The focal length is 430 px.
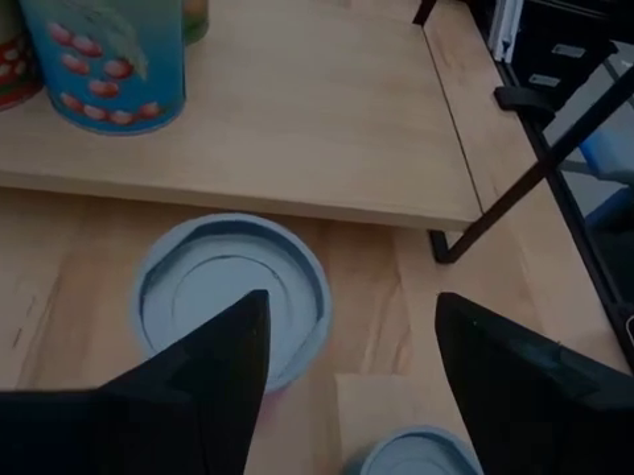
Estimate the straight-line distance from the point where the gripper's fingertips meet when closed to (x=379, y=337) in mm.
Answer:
134

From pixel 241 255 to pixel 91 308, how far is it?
10.1 centimetres

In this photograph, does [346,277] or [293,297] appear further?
[346,277]

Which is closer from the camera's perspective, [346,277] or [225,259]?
[225,259]

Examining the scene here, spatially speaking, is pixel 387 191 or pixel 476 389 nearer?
pixel 476 389

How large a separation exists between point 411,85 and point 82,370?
260 mm

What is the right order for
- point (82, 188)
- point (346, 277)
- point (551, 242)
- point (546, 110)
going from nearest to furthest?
1. point (82, 188)
2. point (346, 277)
3. point (551, 242)
4. point (546, 110)

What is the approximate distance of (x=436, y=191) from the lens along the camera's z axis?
9.64 inches

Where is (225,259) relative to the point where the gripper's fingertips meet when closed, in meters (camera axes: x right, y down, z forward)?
(-0.044, -0.012, 0.043)

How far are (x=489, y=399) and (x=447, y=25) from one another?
467 millimetres

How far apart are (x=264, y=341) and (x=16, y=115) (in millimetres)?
186

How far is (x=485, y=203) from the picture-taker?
309 millimetres

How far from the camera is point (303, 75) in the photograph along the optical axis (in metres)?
0.273

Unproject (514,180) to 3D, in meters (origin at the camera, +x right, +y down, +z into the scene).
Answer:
(0.158, -0.046, 0.339)

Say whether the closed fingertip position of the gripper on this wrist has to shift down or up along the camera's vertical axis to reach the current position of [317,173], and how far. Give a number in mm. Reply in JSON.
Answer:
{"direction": "up", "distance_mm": 54}

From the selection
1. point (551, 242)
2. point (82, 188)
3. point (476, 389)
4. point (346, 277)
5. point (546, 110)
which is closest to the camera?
point (476, 389)

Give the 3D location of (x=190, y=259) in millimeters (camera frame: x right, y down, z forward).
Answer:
(-43, 7, 147)

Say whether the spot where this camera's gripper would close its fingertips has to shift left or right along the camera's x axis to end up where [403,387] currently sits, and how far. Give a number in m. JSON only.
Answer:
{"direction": "right", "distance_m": 0.034}

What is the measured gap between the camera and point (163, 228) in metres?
0.239

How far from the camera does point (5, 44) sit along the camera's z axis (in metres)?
0.187

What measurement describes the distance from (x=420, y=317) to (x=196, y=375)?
0.668 ft

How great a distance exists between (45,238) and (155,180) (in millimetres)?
71

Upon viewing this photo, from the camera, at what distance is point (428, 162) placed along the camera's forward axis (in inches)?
10.10

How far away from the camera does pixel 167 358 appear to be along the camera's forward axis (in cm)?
6.8

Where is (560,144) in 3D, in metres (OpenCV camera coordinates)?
(0.108, -0.041, 0.188)

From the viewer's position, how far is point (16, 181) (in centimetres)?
19.1

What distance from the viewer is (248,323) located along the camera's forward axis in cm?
8.4
